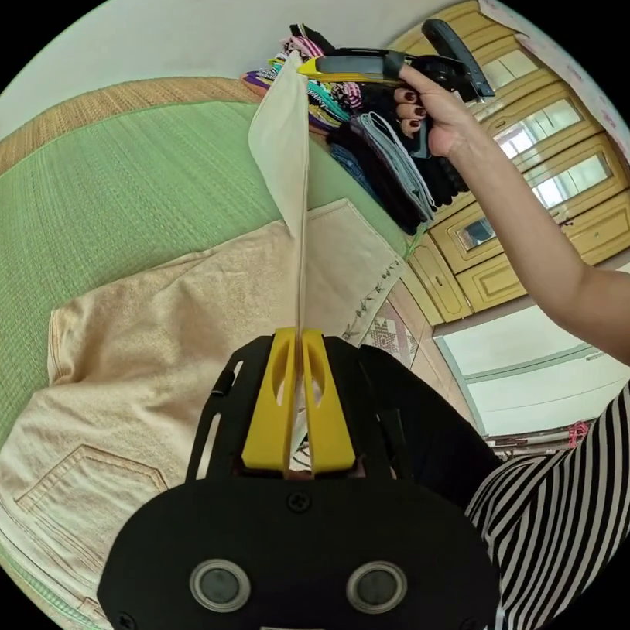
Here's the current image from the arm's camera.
* **greater camera distance (the spot at column 494, row 340, the spot at column 477, row 415):** spot at column 477, row 415
* **camera-to-spot at column 328, row 470 distance (metres):** 0.06
* **greater camera distance (the spot at column 378, row 204, the spot at column 465, row 383):** spot at column 465, row 383
